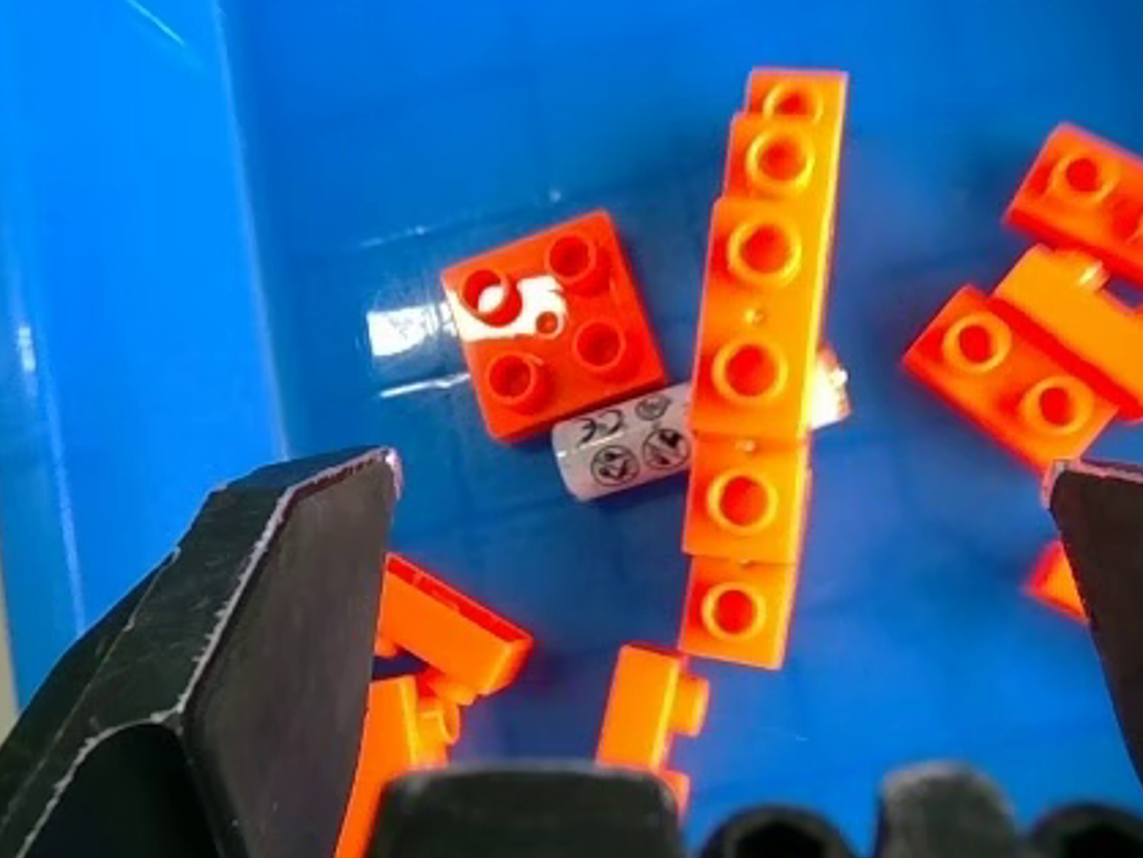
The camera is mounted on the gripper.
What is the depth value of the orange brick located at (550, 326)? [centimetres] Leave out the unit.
17.8
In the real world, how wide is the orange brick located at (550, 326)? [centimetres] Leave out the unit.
3.0
